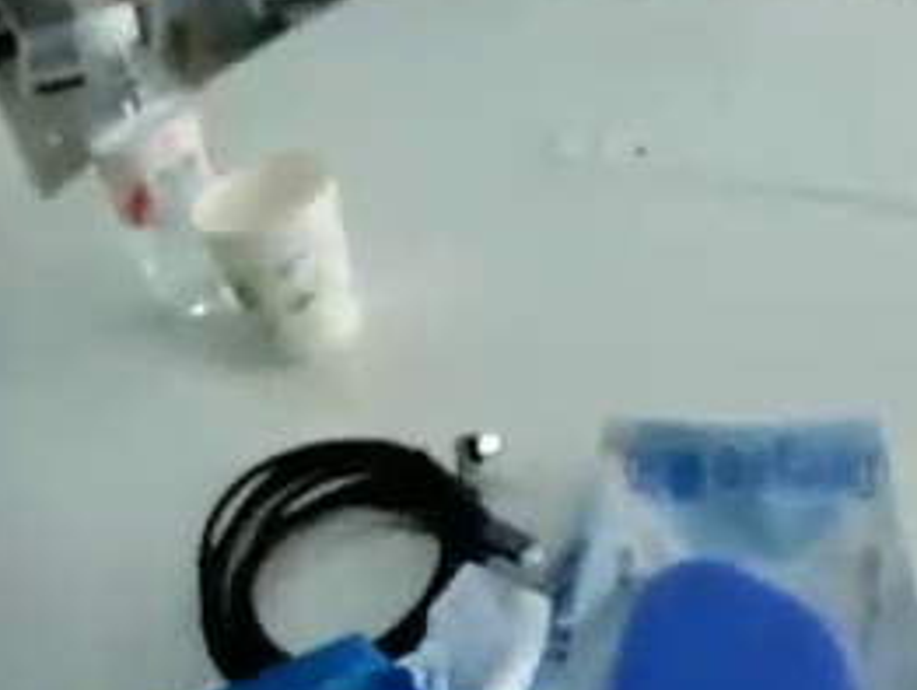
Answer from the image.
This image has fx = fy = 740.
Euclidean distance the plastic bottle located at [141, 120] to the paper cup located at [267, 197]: 7.6cm.
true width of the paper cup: 5.4cm.
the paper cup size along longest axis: 9.8cm.
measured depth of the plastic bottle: 32.4cm.
